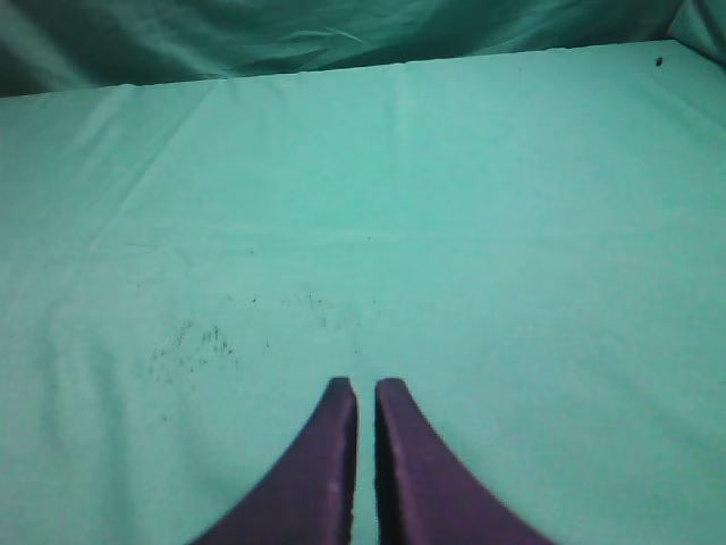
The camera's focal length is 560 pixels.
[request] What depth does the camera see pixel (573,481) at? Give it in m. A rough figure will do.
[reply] Pixel (573,481) sits about 0.23 m away.
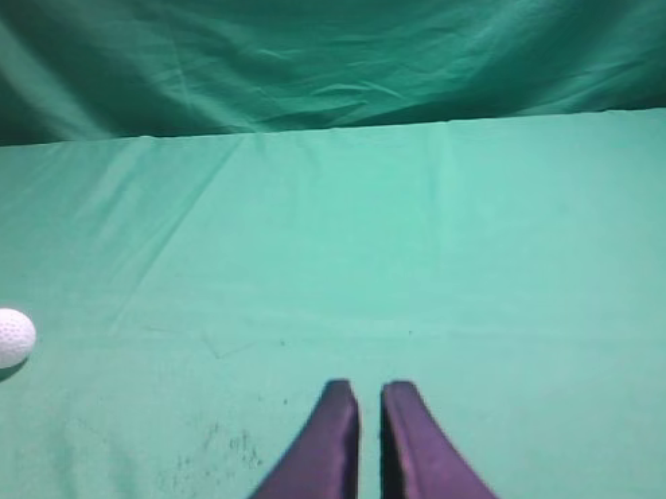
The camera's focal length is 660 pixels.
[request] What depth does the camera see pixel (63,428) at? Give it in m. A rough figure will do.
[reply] Pixel (63,428) sits about 0.41 m away.
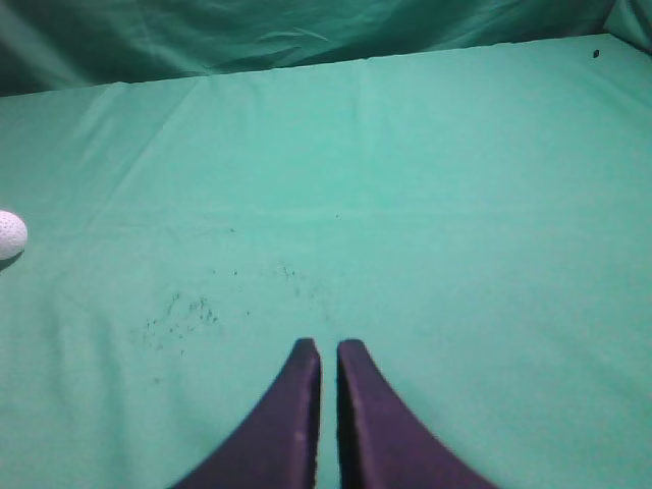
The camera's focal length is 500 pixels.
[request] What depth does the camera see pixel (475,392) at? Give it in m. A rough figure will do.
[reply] Pixel (475,392) sits about 0.25 m away.
